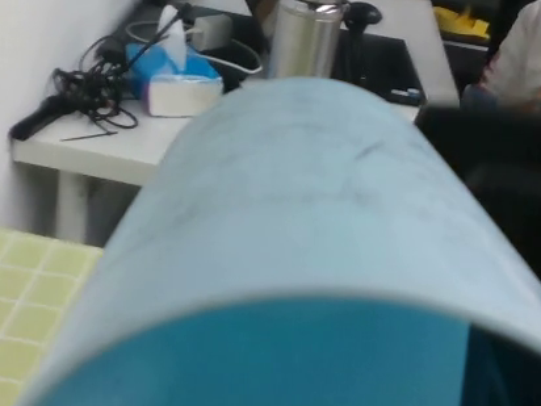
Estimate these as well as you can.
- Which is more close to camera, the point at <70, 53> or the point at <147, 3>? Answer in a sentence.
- Of the point at <70, 53> and the point at <147, 3>, the one in front from the camera's view is the point at <70, 53>.
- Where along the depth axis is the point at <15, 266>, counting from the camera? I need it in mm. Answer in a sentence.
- From the lens, the point at <15, 266> is about 671 mm away.
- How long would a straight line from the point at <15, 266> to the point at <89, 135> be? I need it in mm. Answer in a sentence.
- A straight line from the point at <15, 266> to the point at <89, 135> would be 194 mm long.
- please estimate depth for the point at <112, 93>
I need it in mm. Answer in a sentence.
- The distance from the camera to the point at <112, 93> is 861 mm.
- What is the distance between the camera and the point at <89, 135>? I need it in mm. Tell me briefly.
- The depth at the point at <89, 135> is 819 mm.
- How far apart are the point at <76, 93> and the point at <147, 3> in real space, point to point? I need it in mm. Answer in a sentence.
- The vector from the point at <76, 93> to the point at <147, 3> has a length of 312 mm.
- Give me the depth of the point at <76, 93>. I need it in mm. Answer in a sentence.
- The distance from the camera to the point at <76, 93> is 845 mm.
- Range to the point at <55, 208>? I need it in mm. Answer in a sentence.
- The z-distance from the camera to the point at <55, 208> is 938 mm.
